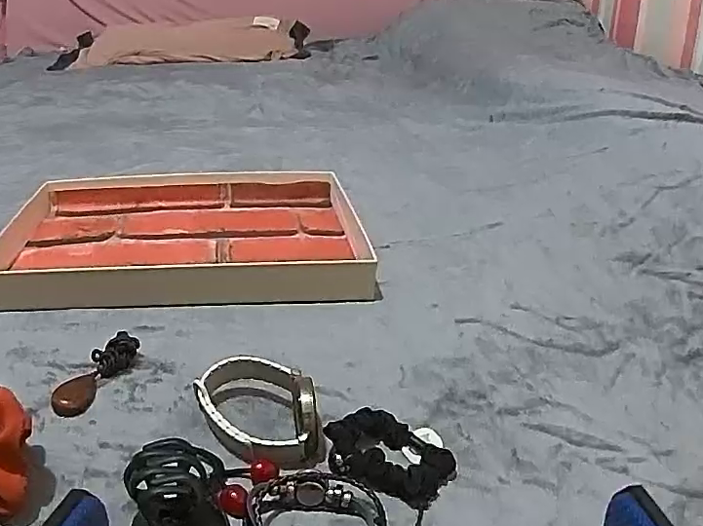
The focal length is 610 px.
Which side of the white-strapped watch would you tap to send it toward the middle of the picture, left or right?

Left

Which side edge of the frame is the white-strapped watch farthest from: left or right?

Right

